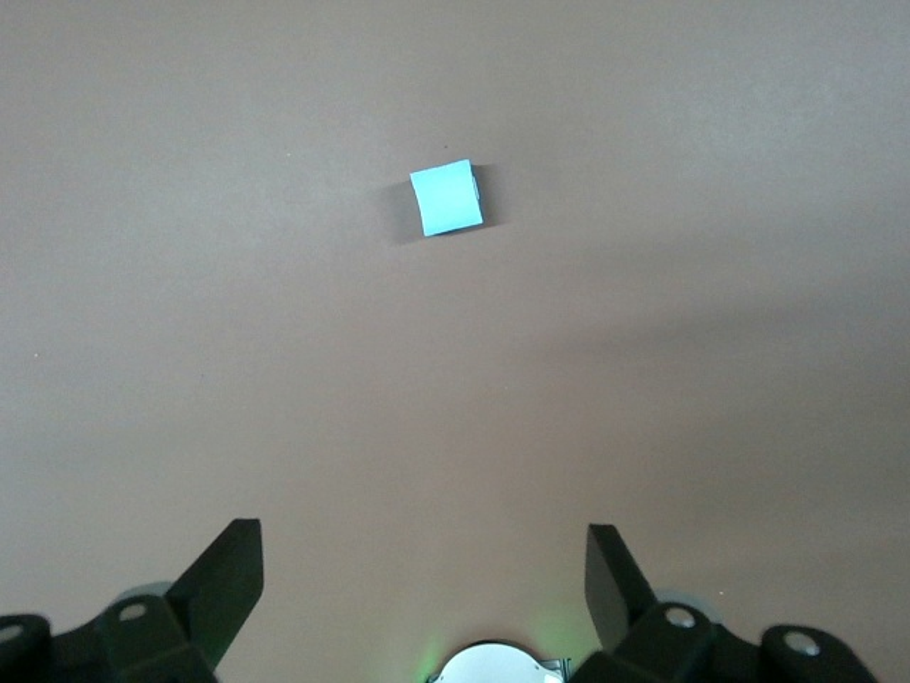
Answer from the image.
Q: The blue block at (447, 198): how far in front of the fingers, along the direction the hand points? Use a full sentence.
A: The forward offset of the blue block at (447, 198) from the gripper's fingertips along the tool axis is 0.385 m.
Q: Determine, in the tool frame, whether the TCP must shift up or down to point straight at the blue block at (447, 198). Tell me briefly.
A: You'd move up.
